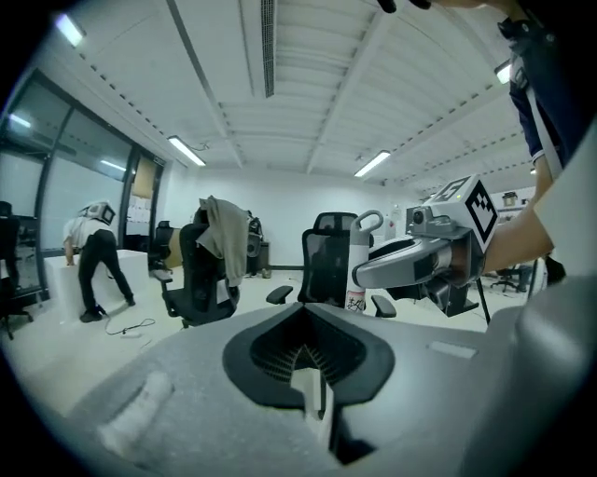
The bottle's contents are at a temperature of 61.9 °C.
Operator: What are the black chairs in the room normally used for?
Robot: They are normally used for sitting on, such as while working at a desk.
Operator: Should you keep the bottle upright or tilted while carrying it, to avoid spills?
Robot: Upright
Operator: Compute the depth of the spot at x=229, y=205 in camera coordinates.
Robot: approximately 0.81 metres
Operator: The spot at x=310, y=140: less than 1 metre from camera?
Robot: no
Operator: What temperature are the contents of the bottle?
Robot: The contents of the bottle are at 61.9 °C.
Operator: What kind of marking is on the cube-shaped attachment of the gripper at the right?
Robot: It has black-and-white square marker patterns on its faces.
